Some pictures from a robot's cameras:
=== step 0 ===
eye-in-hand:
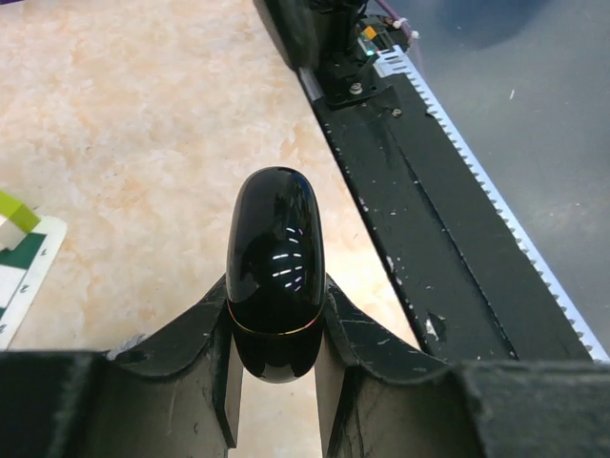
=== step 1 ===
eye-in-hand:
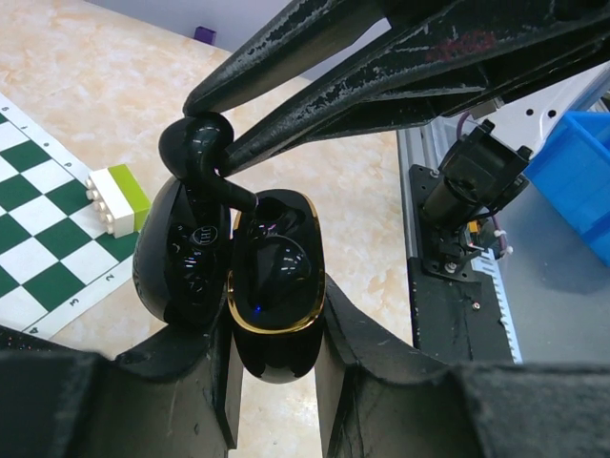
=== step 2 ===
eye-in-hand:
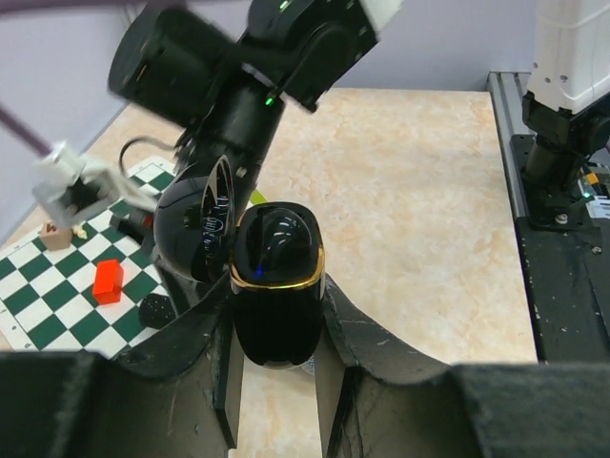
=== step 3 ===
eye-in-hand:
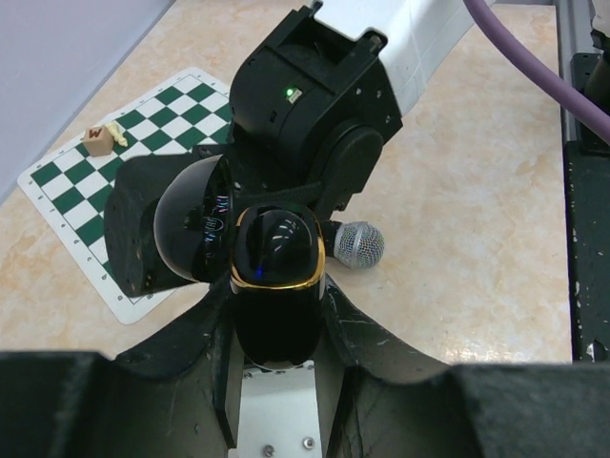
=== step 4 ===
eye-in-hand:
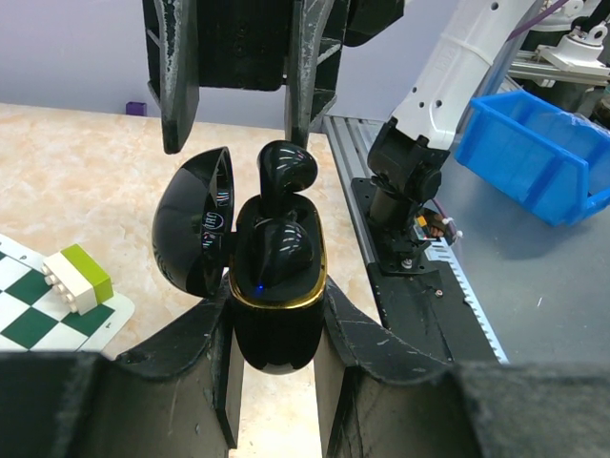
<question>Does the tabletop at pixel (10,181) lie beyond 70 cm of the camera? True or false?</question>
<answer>False.</answer>
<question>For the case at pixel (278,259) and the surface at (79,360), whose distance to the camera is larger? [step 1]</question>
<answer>The case at pixel (278,259).</answer>
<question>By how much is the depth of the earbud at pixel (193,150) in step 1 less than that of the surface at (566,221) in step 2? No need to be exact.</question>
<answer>44 cm.</answer>
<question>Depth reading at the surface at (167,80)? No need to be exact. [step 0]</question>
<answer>48 cm.</answer>
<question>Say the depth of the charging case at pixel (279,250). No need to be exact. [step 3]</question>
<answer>9 cm.</answer>
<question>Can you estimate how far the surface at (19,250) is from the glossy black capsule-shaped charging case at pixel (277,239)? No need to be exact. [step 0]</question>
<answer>38 cm.</answer>
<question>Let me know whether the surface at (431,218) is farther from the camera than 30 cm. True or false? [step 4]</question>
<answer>True.</answer>
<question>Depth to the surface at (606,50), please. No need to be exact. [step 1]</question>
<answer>11 cm.</answer>
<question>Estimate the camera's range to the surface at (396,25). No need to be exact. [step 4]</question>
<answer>73 cm.</answer>
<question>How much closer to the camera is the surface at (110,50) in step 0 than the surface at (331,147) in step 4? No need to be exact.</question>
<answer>24 cm.</answer>
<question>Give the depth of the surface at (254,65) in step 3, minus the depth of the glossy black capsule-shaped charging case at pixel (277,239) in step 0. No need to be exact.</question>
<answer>12 cm.</answer>
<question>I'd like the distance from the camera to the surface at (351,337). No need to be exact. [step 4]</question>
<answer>9 cm.</answer>
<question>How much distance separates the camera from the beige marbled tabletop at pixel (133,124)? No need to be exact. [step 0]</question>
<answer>45 cm.</answer>
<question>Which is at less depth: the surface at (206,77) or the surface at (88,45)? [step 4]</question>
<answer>The surface at (206,77).</answer>
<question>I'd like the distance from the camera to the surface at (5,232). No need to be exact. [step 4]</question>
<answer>46 cm.</answer>
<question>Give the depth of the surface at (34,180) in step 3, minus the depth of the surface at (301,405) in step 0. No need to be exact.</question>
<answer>25 cm.</answer>
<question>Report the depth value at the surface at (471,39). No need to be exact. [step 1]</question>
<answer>8 cm.</answer>
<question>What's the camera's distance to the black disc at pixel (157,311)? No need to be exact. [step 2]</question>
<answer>45 cm.</answer>
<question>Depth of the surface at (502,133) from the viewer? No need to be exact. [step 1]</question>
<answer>45 cm.</answer>
